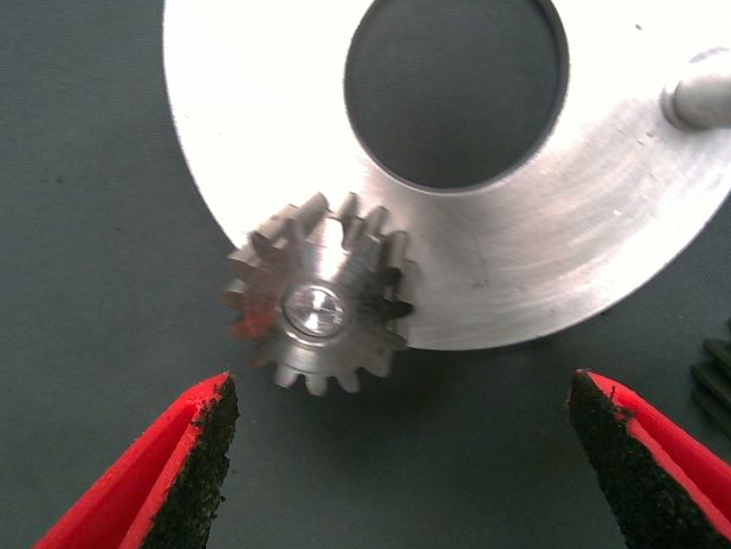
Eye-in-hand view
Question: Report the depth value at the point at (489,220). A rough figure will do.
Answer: The camera sees the point at (489,220) at a depth of 11 cm.

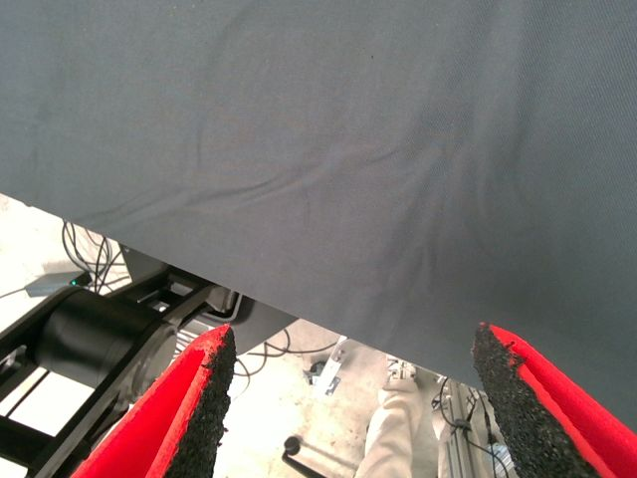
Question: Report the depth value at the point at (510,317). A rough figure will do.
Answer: The camera sees the point at (510,317) at a depth of 24 cm.

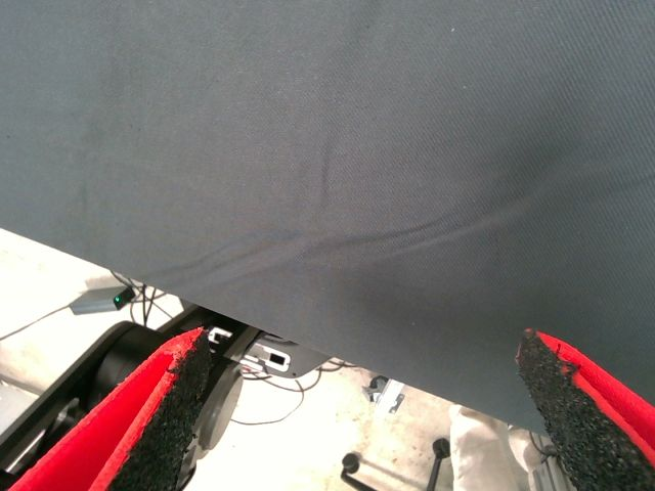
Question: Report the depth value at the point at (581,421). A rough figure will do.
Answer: The camera sees the point at (581,421) at a depth of 7 cm.

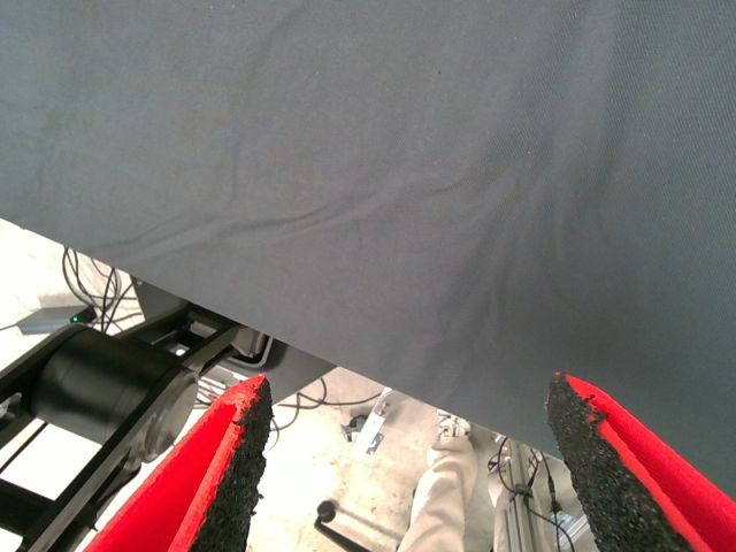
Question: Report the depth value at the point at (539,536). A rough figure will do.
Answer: The camera sees the point at (539,536) at a depth of 100 cm.

